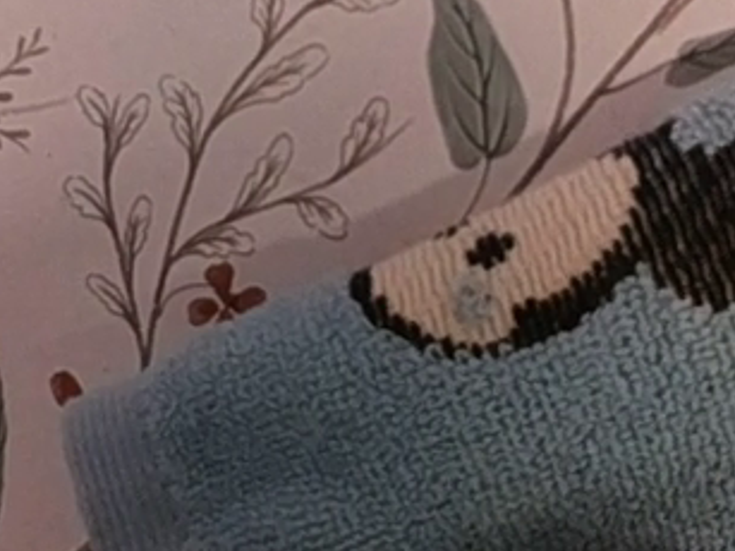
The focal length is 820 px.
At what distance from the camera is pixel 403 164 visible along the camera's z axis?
0.390 feet

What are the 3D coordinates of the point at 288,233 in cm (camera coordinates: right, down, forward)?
(-1.2, -0.6, 12.3)

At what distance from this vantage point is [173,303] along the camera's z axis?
0.416 ft

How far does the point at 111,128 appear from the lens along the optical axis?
134mm

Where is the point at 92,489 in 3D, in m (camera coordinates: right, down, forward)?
(-0.037, 0.030, 0.105)

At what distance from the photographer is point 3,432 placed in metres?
0.134

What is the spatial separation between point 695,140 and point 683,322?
0.074 ft

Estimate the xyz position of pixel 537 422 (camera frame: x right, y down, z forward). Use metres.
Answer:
(0.021, 0.018, 0.097)

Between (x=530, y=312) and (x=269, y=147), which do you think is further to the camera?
(x=269, y=147)

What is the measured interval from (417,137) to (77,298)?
6.3 cm

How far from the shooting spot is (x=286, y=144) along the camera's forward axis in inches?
4.90

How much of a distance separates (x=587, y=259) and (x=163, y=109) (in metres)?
0.075

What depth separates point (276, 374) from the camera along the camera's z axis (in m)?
0.101

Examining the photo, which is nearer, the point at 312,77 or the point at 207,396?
the point at 207,396

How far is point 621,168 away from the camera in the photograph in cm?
9.6

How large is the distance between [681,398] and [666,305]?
12mm

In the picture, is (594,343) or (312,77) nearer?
(594,343)

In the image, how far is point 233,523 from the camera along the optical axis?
0.101m

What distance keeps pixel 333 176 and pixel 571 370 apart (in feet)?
0.154

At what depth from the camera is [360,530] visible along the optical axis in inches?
3.92
